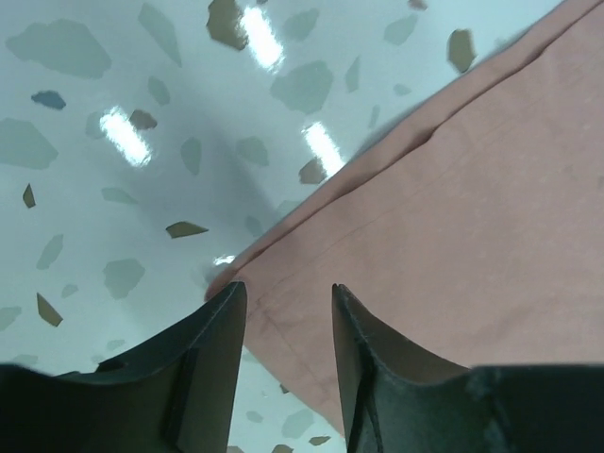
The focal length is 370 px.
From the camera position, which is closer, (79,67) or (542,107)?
(79,67)

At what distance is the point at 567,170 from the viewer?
0.669ft

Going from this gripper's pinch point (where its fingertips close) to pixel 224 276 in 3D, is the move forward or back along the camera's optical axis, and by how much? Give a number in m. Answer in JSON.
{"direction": "forward", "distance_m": 0.036}

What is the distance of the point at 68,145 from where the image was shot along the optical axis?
153 mm

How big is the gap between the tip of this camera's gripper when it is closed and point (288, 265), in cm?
4.2

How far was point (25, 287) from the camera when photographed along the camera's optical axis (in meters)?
0.168

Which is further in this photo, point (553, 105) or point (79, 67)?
point (553, 105)

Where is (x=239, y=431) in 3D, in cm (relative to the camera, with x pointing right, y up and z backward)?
(-4.1, -12.1, -21.8)

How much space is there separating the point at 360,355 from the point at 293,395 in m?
0.158

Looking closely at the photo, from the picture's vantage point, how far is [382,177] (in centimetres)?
18.3

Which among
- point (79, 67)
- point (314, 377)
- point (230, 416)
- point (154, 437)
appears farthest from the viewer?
point (314, 377)

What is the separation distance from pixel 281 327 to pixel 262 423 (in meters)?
0.067

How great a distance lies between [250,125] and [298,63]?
3.4 centimetres

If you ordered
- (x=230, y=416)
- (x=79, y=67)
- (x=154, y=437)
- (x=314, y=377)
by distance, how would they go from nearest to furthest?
1. (x=154, y=437)
2. (x=230, y=416)
3. (x=79, y=67)
4. (x=314, y=377)

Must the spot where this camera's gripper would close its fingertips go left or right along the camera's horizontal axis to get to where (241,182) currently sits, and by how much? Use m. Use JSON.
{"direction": "left", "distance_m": 0.023}

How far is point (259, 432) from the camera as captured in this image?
221 mm

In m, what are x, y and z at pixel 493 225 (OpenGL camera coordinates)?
(0.104, 0.003, -0.205)

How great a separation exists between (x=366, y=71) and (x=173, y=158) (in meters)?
0.095

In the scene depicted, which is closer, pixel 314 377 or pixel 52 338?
pixel 52 338

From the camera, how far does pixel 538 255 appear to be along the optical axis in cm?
21.9

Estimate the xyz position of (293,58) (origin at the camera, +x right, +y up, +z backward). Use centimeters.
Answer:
(-0.7, 7.4, -15.9)

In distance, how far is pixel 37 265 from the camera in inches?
6.52

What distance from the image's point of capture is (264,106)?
163mm

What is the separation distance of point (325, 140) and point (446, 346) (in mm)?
149

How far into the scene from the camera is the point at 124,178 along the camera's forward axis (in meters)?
0.161

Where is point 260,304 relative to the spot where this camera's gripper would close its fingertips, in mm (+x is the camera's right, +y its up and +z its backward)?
(-17, -15, -45)

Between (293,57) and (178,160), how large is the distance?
2.68 inches
